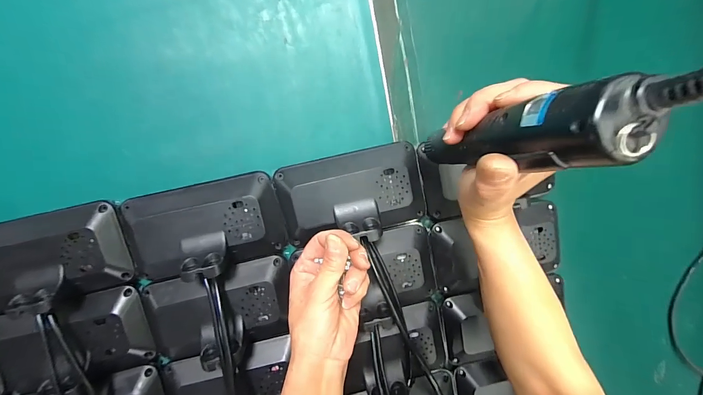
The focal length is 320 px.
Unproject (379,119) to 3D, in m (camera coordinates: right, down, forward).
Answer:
(0.032, -0.090, 0.370)

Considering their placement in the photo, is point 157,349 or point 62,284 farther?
point 157,349

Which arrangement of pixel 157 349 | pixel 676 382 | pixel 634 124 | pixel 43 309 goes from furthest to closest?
pixel 676 382, pixel 157 349, pixel 43 309, pixel 634 124

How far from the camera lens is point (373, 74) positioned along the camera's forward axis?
0.363m

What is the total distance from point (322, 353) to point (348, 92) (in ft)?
0.873

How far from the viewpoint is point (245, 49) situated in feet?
1.140

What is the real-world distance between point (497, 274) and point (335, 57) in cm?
27.4

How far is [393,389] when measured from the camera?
359 mm

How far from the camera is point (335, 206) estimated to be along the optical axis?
1.136ft

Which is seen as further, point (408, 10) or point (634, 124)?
point (408, 10)

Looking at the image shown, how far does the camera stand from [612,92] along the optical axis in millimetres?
128

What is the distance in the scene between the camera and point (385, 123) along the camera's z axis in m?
0.371

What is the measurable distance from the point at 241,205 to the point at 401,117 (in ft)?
0.663

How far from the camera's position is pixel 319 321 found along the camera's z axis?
0.259m

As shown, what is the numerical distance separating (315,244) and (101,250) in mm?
227

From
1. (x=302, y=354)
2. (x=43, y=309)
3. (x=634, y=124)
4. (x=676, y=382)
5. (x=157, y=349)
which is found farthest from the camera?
(x=676, y=382)

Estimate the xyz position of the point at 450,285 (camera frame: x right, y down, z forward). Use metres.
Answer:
(0.120, 0.106, 0.389)

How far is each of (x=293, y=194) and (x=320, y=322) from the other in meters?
0.138

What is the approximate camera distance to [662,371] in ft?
1.482

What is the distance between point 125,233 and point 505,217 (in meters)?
0.375

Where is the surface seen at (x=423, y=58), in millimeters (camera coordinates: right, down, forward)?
(81, -157, 366)

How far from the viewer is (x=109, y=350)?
1.123ft
